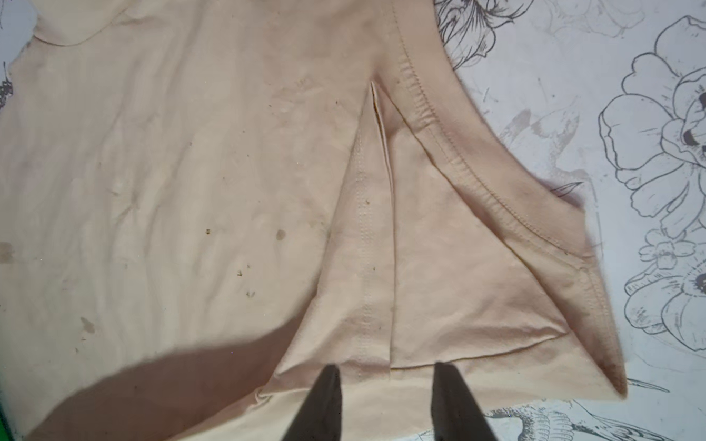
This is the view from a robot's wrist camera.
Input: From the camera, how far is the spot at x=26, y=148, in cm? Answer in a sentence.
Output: In this image, the depth of the spot at x=26, y=148 is roughly 35.8 centimetres.
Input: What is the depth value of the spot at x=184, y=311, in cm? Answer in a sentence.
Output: The distance between the lens and the spot at x=184, y=311 is 34.4 centimetres.
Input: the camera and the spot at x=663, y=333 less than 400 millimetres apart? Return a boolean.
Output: true
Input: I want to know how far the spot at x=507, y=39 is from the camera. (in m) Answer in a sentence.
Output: Relative to the camera, the spot at x=507, y=39 sits at a depth of 0.178 metres.
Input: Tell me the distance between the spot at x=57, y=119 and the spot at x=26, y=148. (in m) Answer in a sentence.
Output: From the spot at x=57, y=119 to the spot at x=26, y=148 it is 0.057 metres.
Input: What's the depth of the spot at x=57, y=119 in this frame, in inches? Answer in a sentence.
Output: Looking through the camera, the spot at x=57, y=119 is about 13.0 inches away.
